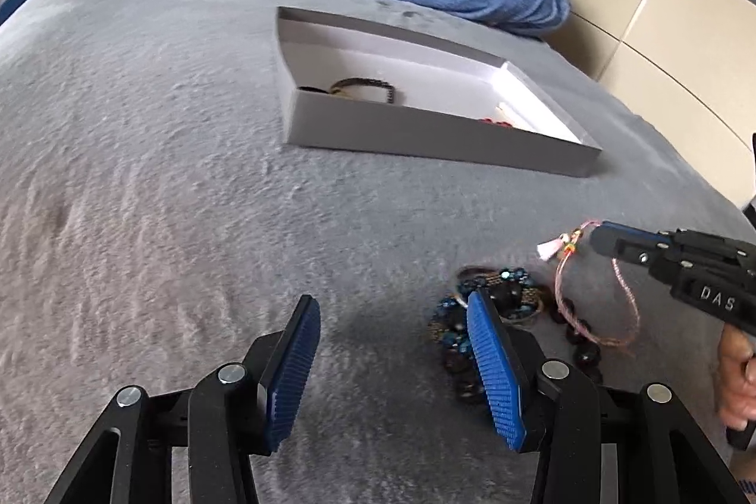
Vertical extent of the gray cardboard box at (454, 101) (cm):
3.6
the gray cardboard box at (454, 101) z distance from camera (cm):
34.9
